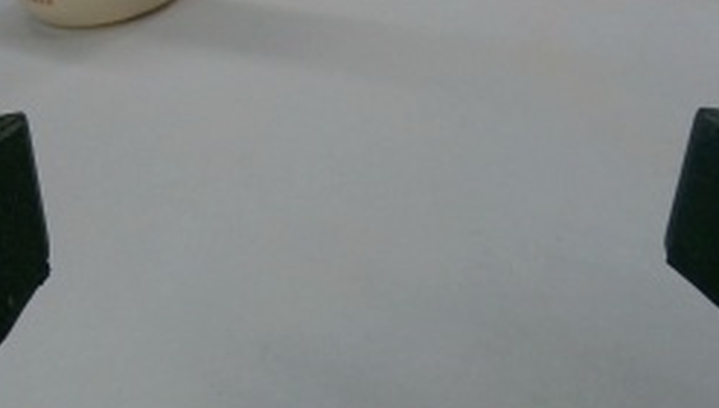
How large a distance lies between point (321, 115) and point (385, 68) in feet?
0.144

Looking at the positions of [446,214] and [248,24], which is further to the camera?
[248,24]

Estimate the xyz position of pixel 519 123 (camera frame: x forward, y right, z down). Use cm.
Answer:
(24.2, 6.0, -3.1)

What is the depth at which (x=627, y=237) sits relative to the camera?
19.6 centimetres

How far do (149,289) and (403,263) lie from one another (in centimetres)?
7.7

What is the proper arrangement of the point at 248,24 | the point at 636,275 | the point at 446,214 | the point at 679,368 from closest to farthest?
the point at 679,368
the point at 636,275
the point at 446,214
the point at 248,24

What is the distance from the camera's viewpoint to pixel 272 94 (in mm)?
269

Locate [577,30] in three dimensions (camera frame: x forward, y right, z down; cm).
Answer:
(29.3, 10.0, -8.0)

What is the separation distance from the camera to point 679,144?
0.227 metres

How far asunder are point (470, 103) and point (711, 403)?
0.136 m

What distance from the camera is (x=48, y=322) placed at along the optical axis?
0.183 m

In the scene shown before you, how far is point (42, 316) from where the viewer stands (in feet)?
0.604

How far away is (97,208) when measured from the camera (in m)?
0.219

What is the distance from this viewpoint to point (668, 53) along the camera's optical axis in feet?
0.894

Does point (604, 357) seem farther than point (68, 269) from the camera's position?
No

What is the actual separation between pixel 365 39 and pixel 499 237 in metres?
0.142

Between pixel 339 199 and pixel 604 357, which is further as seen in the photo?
pixel 339 199

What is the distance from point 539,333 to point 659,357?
0.092 ft

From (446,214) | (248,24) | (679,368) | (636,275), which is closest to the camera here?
(679,368)

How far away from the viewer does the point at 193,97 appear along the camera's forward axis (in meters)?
0.271

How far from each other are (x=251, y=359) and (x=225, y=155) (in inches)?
3.67

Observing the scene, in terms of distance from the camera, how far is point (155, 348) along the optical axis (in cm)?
17.5

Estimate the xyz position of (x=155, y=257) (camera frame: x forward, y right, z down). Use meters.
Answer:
(0.200, -0.066, 0.017)
